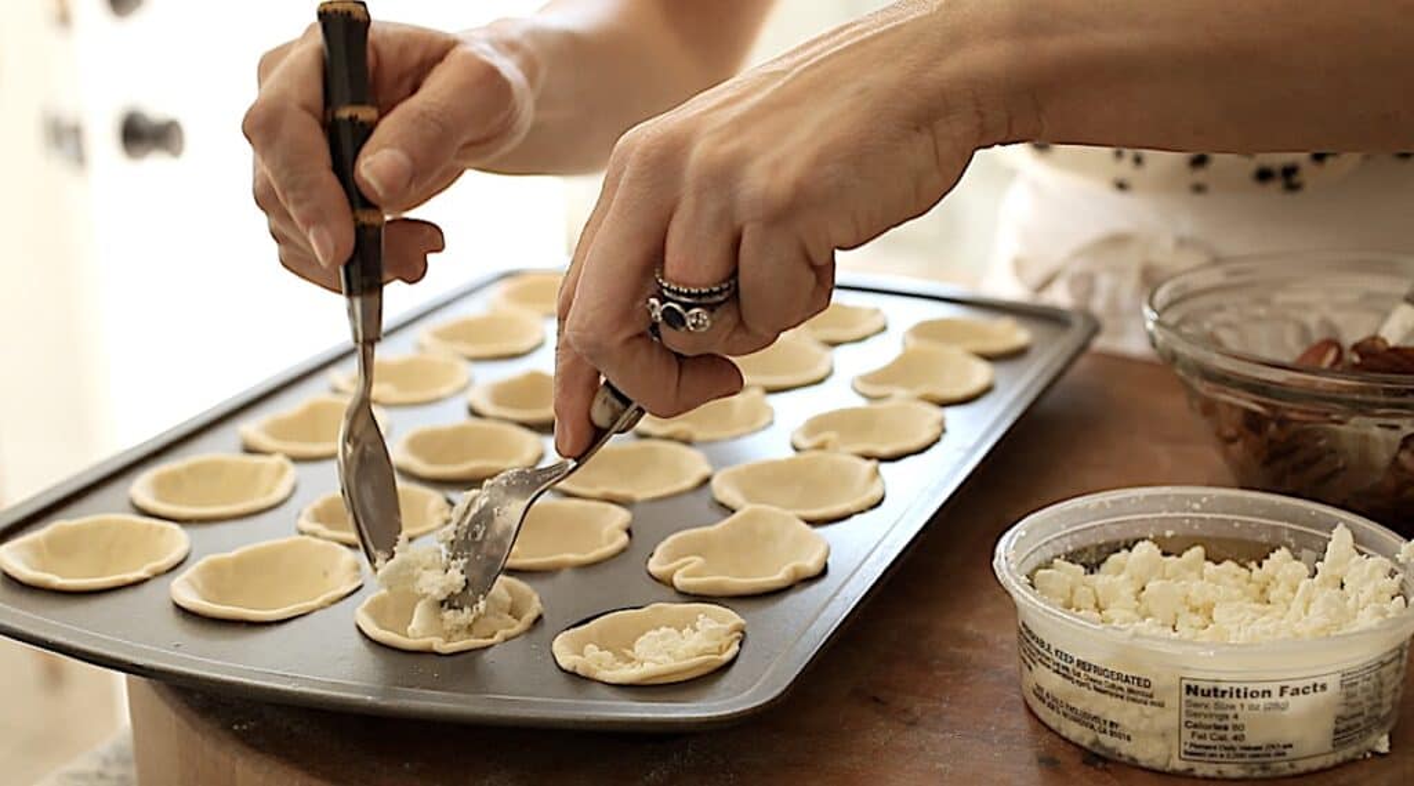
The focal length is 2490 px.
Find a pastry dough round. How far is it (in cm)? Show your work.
Pixel: (652, 644)
Opposite edges: (554, 655), (744, 631)
Size in pixels = sqrt((744 - 554)^2 + (655 - 631)^2) = 192 px
True size: about 5.4 cm
Depth = focal length * true size / size in pixels = 2490 * 5.4 / 192 = 70.0 cm
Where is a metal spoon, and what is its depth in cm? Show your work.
Pixel: (514, 500)
Opposite edges: (443, 605), (624, 397)
Size in pixels = sqrt((624 - 443)^2 + (605 - 397)^2) = 276 px
True size: about 8.1 cm
Depth = focal length * true size / size in pixels = 2490 * 8.1 / 276 = 73.1 cm
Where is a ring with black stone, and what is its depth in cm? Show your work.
Pixel: (688, 304)
Opposite edges: (648, 311), (735, 290)
Size in pixels = sqrt((735 - 648)^2 + (311 - 290)^2) = 89 px
True size: about 2.3 cm
Depth = focal length * true size / size in pixels = 2490 * 2.3 / 89 = 64.3 cm
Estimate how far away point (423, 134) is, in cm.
77.1
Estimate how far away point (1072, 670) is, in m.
0.654
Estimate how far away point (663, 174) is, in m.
0.640
